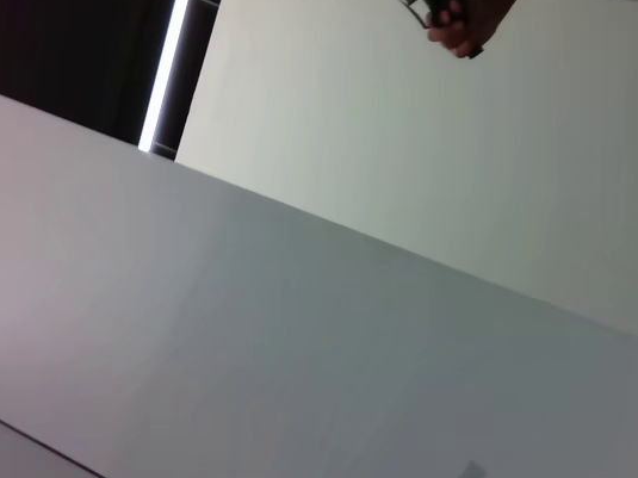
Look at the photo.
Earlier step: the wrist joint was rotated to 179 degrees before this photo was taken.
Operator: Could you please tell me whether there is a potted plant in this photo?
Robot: No, there isn't.
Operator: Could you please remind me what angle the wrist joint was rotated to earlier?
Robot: 179 degrees.
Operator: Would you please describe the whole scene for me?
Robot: The view is tilted and mostly filled by large, plain pale and grey surfaces that meet along a diagonal edge. A dark area with a glowing white strip is at the top left, and part of a hand holding something dark is at the top right.
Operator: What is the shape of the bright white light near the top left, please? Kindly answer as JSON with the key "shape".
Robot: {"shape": "long, thin straight strip"}
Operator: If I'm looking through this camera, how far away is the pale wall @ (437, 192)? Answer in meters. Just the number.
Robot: 2.31
